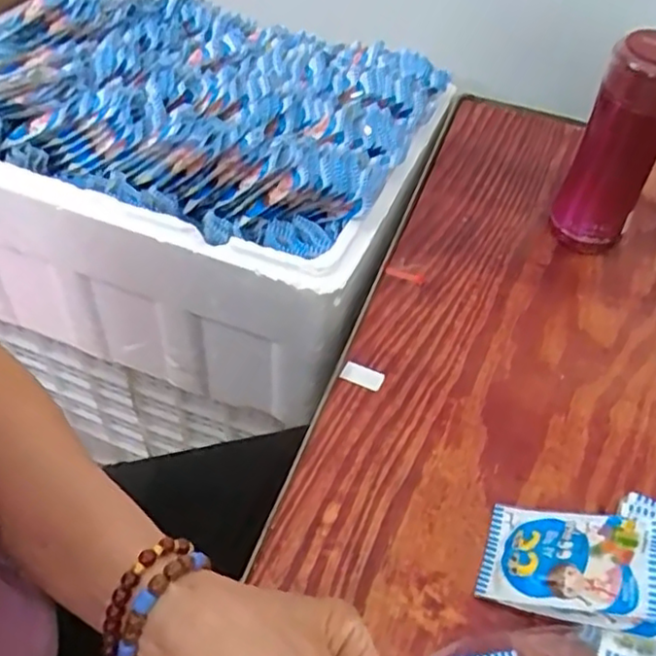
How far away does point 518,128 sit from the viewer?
0.742 m

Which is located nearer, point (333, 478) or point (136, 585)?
point (136, 585)

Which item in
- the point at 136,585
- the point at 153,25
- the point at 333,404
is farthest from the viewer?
the point at 153,25

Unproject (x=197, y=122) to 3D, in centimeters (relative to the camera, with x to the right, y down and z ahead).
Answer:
(-12.8, -20.2, 65.0)

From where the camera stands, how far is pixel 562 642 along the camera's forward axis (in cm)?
37.2

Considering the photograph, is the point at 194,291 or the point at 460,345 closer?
the point at 460,345

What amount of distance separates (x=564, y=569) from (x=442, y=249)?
0.316m

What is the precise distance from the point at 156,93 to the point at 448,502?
511 mm

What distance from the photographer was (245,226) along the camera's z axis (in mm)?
634

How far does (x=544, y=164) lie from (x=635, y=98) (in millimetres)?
223

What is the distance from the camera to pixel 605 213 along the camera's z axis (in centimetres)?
57.2

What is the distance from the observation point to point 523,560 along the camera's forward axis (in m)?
0.407

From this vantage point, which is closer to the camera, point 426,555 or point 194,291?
point 426,555

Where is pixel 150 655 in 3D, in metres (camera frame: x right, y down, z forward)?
(-0.080, 0.147, 0.294)

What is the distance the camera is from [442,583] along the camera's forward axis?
0.409m

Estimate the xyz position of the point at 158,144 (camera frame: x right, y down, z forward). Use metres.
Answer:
(-0.166, -0.180, 0.648)

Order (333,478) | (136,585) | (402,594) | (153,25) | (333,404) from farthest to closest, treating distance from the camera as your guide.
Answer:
(153,25)
(333,404)
(333,478)
(402,594)
(136,585)

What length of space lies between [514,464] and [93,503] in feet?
0.934

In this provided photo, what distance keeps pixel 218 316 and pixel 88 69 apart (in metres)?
0.326

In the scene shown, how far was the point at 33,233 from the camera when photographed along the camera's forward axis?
2.129ft

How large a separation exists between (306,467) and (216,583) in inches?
6.39

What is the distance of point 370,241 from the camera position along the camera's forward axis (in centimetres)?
58.7

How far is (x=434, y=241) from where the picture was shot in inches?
24.51
